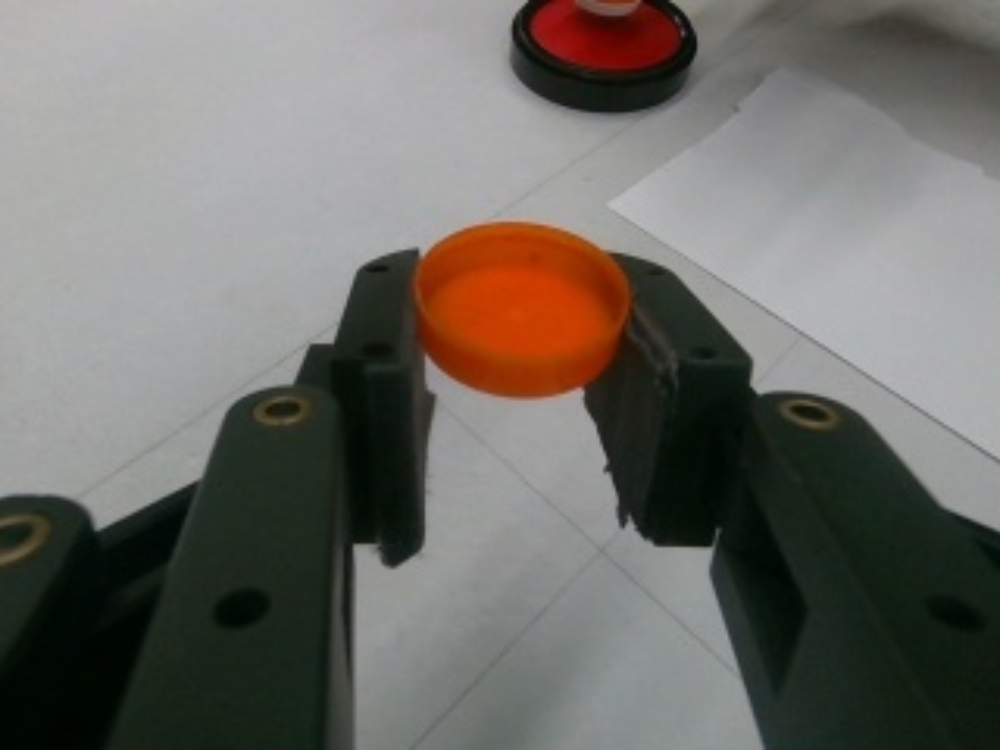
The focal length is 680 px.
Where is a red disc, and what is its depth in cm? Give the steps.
Pixel: (629, 42)
Edge pixels: (532, 33), (679, 39)
Apparent span = √((679 - 532)² + (39 - 33)²) = 147 px
Physical span ≈ 5.4 cm
Distance from the camera = focal length × physical span / apparent span = 680 × 5.4 / 147 = 25.0 cm
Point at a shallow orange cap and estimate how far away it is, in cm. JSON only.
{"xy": [523, 295], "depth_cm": 10.7}
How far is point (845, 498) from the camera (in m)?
0.066
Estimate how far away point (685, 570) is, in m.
0.151
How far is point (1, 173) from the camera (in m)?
0.221
